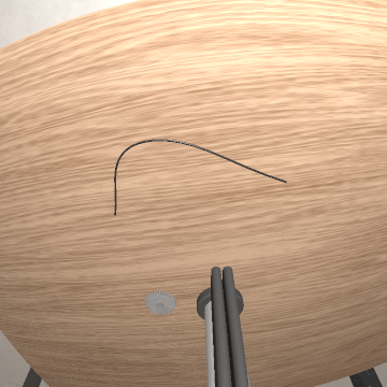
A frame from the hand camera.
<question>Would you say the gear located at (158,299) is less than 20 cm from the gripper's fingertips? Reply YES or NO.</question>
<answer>NO</answer>
